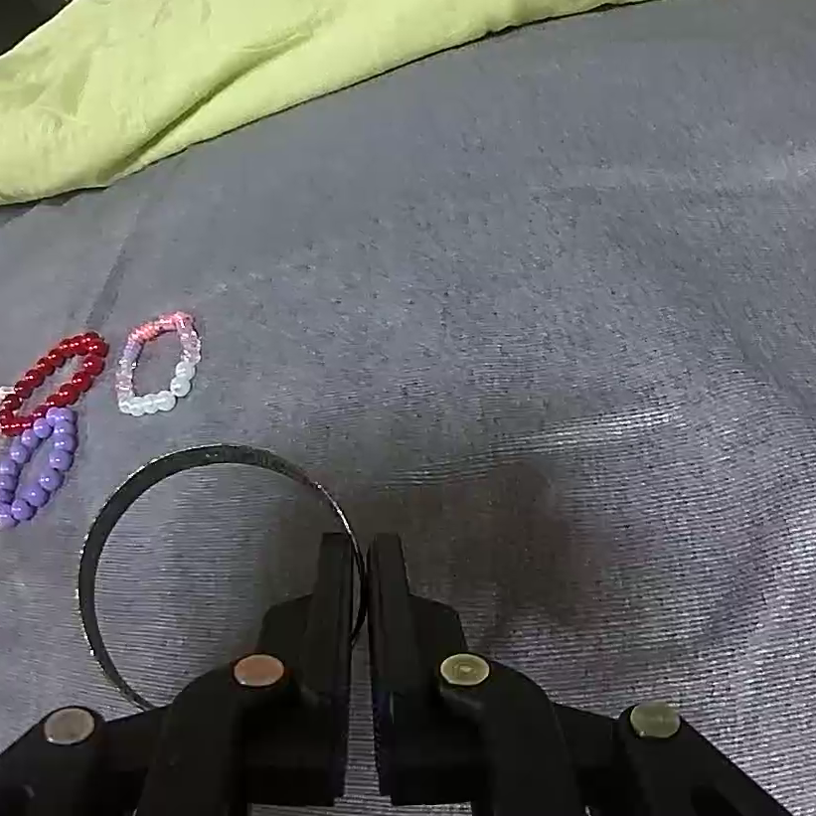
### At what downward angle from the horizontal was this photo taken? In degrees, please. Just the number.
49

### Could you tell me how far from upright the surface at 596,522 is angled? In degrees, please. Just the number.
90

